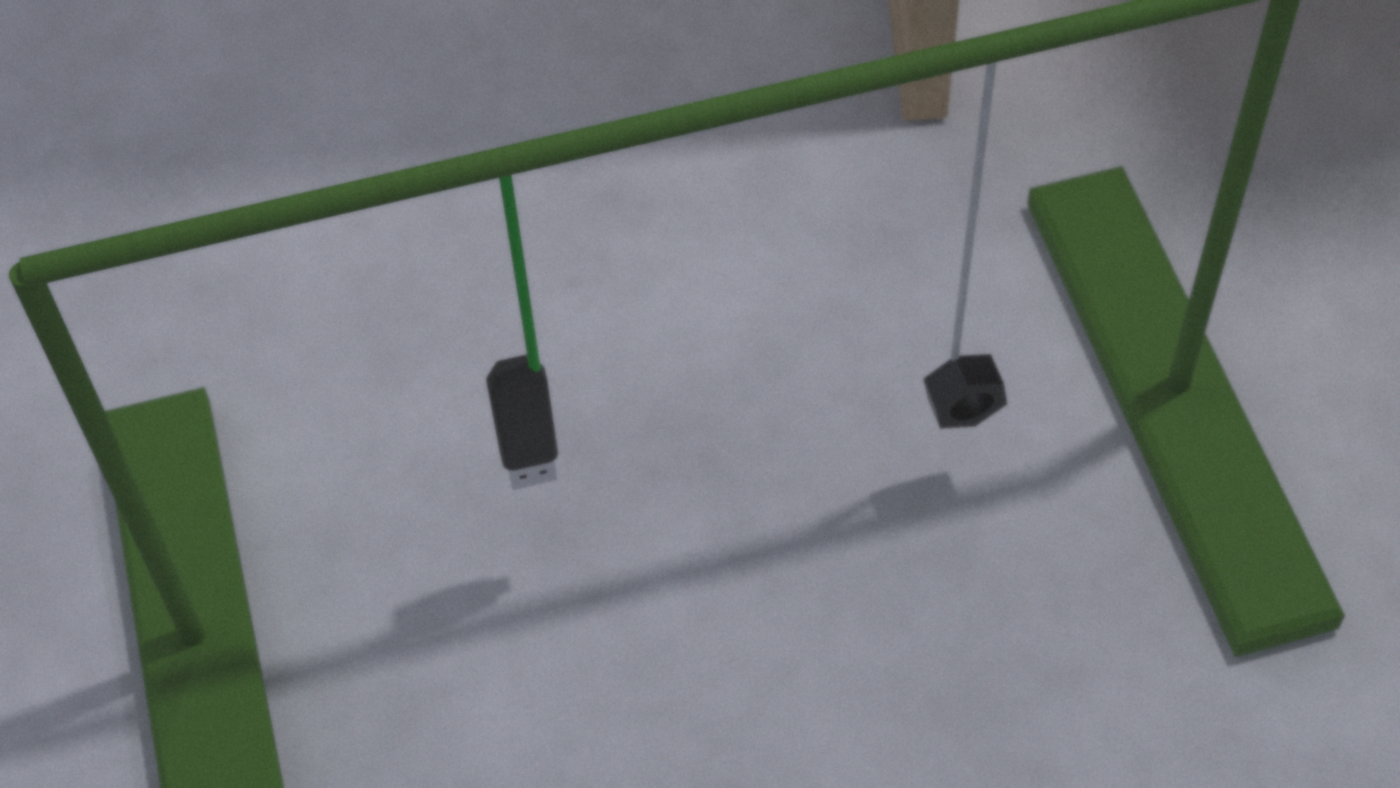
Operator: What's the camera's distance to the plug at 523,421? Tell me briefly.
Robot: 55.5 cm.
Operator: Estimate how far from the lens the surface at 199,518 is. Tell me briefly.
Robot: Looks like 62.1 cm.
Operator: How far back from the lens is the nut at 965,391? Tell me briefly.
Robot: About 58.8 cm.
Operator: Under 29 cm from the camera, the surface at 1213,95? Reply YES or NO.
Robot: NO.
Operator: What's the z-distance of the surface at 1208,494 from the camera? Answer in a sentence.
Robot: The surface at 1208,494 sits about 61.7 cm away.
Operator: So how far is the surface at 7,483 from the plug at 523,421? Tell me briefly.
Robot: Looks like 17.8 cm.
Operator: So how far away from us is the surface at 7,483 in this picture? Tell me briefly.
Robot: 64.2 cm from the camera.
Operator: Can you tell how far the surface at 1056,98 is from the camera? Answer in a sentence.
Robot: That's 71.1 cm.
